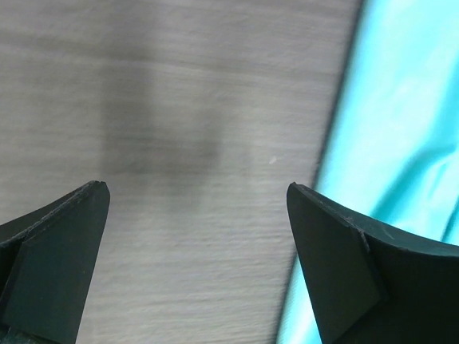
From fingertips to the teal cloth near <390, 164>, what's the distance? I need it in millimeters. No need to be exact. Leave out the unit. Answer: 154
